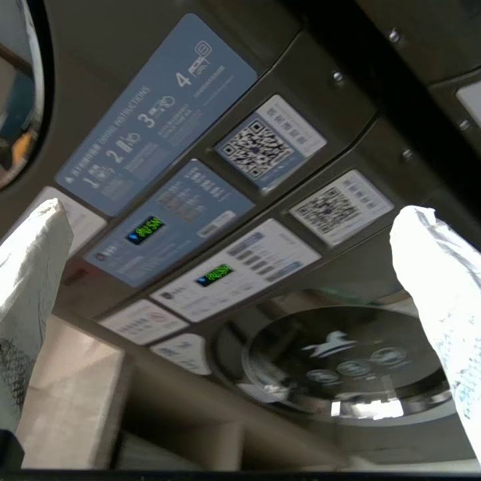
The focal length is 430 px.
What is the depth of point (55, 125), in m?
0.541
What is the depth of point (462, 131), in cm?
48.2
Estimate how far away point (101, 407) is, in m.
0.966
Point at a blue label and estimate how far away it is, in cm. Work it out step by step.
Location: (193, 79)
Endpoints: (121, 94), (182, 151)
Apparent size = √((182 - 121)² + (151 - 94)²) = 83 px
Real size ≈ 9.6 cm
Distance from the camera = focal length × real size / apparent size = 430 × 9.6 / 83 = 49.7 cm
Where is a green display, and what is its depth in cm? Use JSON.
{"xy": [216, 274], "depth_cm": 69.2}
